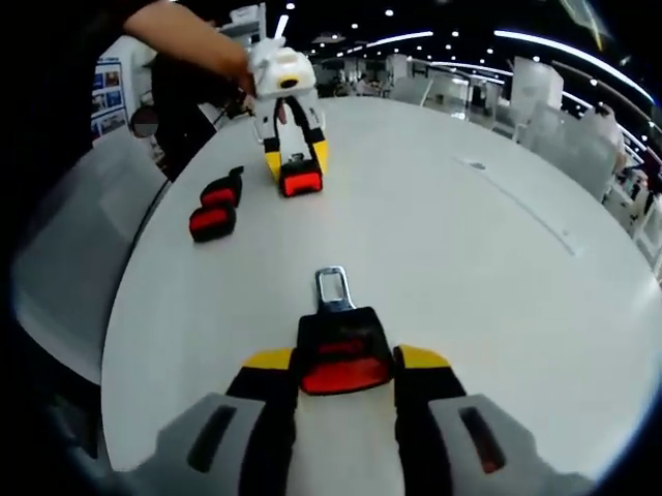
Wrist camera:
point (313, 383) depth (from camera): 9.4 cm
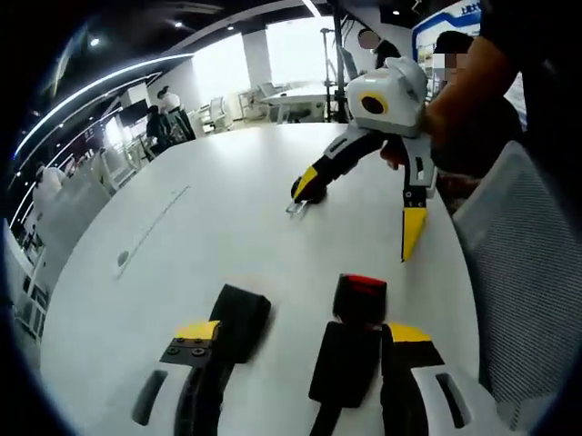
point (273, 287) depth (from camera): 21.2 cm
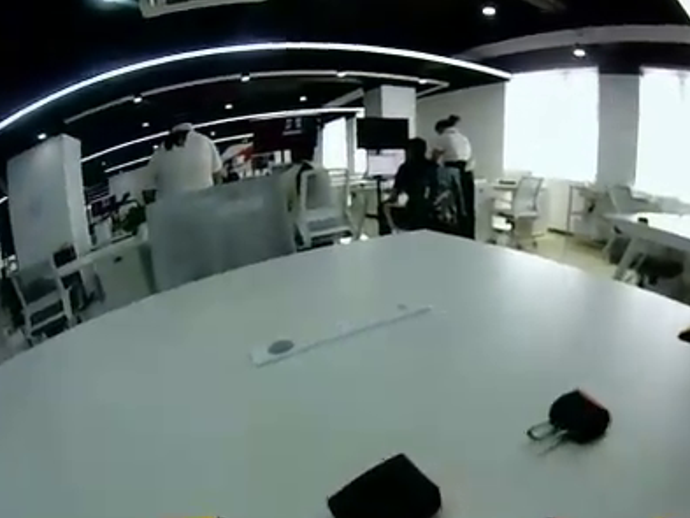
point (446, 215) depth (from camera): 317.9 cm
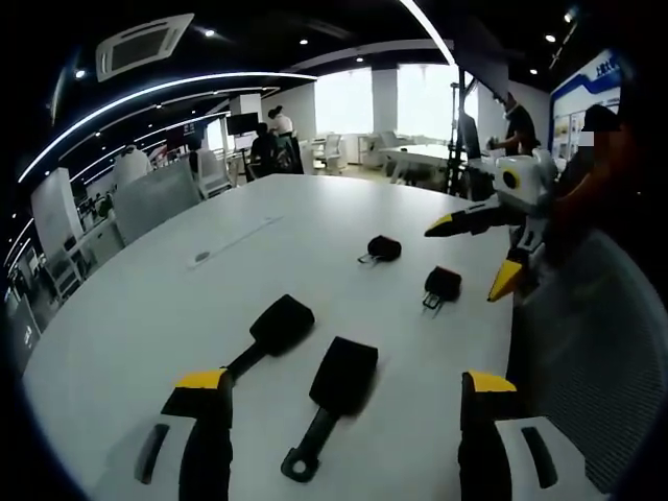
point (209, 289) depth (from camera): 34.5 cm
